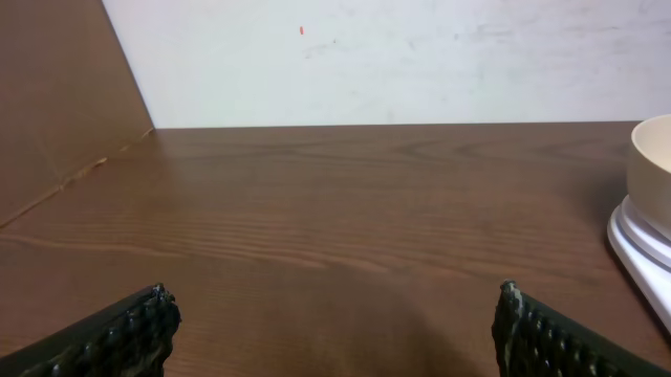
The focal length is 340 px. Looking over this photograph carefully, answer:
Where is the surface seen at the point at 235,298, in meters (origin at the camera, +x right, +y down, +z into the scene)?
(-0.093, 0.099, 0.305)

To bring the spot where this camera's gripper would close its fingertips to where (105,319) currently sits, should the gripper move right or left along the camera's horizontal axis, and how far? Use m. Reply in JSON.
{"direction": "left", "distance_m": 0.049}

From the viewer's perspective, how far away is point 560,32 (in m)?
0.480

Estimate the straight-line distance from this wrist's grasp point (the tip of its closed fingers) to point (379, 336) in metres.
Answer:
0.189

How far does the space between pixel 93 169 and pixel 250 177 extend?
290mm

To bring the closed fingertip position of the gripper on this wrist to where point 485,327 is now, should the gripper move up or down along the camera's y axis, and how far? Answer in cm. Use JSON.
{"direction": "down", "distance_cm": 7.3}

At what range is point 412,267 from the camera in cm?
31.8

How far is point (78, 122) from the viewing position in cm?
53.8

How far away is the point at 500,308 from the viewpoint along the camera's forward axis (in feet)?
0.327

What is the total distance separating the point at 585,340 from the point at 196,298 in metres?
0.309

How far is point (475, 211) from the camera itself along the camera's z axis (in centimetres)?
38.0

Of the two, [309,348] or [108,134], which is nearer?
[309,348]

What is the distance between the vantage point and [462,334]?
0.844 ft

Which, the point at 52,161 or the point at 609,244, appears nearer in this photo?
the point at 609,244

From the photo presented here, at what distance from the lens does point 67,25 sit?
0.520 meters

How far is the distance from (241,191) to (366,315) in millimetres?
258

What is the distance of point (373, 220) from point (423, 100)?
277 mm

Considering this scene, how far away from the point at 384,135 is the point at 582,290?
358 mm

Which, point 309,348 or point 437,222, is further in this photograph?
point 437,222

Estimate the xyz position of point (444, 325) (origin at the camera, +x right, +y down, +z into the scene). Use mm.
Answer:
(83, 107, 265)

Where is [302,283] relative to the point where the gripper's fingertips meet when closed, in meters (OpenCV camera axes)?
(-0.032, 0.054, 0.220)

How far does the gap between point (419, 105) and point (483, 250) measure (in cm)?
31.5

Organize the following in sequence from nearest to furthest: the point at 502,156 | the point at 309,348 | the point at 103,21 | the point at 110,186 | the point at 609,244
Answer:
1. the point at 309,348
2. the point at 609,244
3. the point at 502,156
4. the point at 110,186
5. the point at 103,21

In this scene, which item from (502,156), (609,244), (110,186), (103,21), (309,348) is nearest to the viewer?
(309,348)

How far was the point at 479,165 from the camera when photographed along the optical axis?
459mm

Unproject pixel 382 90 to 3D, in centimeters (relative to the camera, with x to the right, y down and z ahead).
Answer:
(7.3, -16.4, 56.9)

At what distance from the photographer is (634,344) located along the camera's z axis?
23.9 cm
